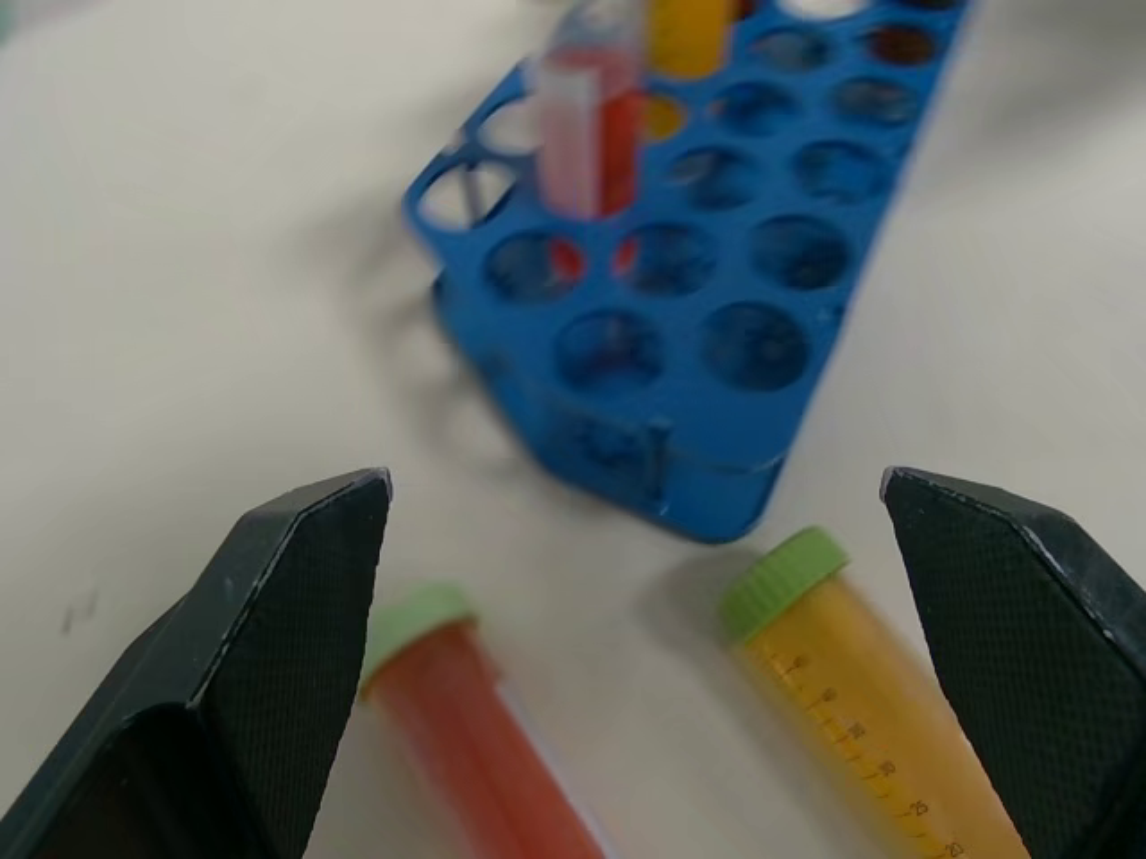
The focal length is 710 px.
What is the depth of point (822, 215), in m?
0.195
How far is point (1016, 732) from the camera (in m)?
0.072
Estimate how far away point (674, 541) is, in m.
0.191
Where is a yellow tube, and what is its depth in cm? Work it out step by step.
Pixel: (690, 31)
Edges: (649, 39), (727, 39)
Size in the image = 727 - 649 = 78 px
Real size ~ 2.5 cm
Distance = focal length * real size / size in the image = 710 * 2.5 / 78 = 22.8 cm
